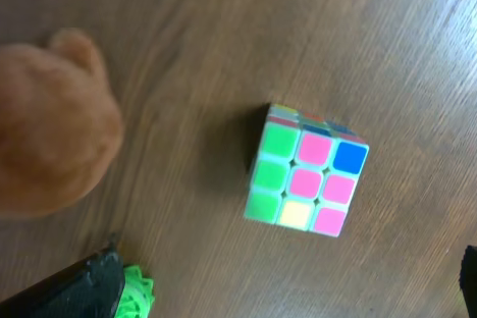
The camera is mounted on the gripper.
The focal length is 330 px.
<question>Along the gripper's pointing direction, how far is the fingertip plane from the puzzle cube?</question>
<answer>8.5 centimetres.</answer>
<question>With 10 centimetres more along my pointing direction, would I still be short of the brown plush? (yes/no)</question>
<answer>No.</answer>
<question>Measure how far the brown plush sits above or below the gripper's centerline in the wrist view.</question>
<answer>1.6 centimetres up.</answer>
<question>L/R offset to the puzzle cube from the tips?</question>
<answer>1.5 centimetres to the right.</answer>
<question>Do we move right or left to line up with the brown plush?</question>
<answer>Left.</answer>
